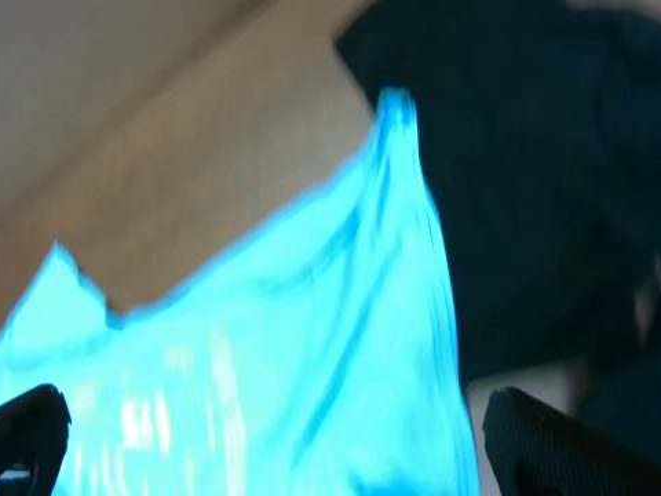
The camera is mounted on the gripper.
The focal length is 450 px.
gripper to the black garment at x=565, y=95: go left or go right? right
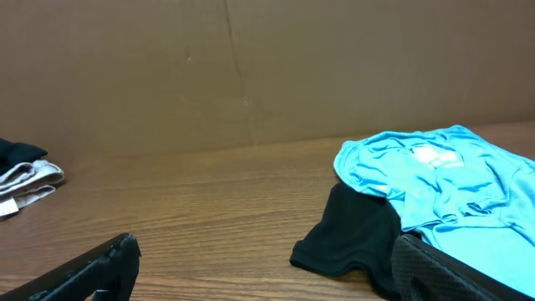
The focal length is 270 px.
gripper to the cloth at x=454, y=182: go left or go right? right
